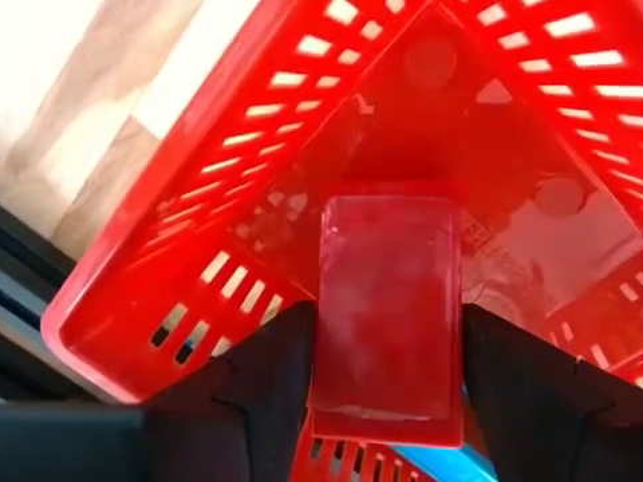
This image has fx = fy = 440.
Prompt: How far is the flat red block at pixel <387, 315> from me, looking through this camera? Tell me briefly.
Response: Close to 9.6 cm.

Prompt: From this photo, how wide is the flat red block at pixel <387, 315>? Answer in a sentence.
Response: That'd be about 3.2 cm.

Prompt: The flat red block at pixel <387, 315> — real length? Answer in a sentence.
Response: It comes to about 5.5 cm.

